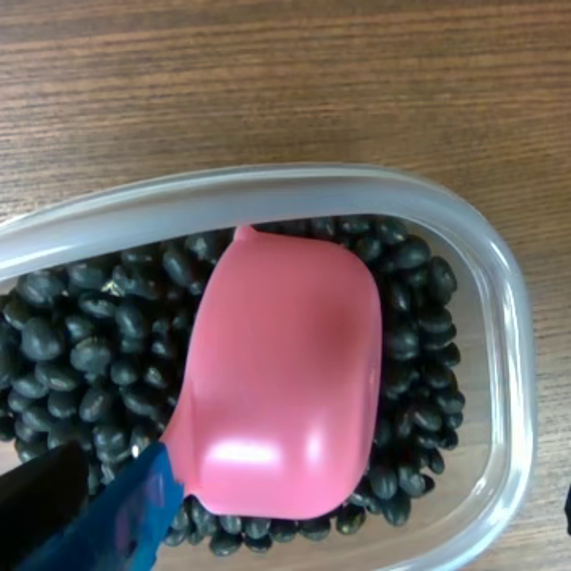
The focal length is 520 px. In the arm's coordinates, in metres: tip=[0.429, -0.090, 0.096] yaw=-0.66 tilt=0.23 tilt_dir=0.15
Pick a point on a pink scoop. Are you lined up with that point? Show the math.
Pink scoop: pixel (270, 433)
Going straight down, the gripper lands at: (321, 412)
Gap right in the picture ≈ -0.012 m
Gap up in the picture ≈ -0.004 m
Picture right, in the arm's axes = (cos(yaw), sin(yaw)) = (cos(-0.66), sin(-0.66)) = (0.790, -0.613)
Picture up, in the arm's axes = (-sin(yaw), cos(yaw)) = (0.613, 0.790)
Move = gap right × picture right + gap up × picture up = -0.012 × (0.790, -0.613) + (-0.004) × (0.613, 0.790) = (-0.012, 0.004) m
Target = tip + move = (0.429, -0.090) + (-0.012, 0.004) = (0.417, -0.086) m
Length of the move = √((-0.012)² + 0.004²) = 0.013 m
Lined up (within 0.02 m)? 0.013 < 0.02, so yes
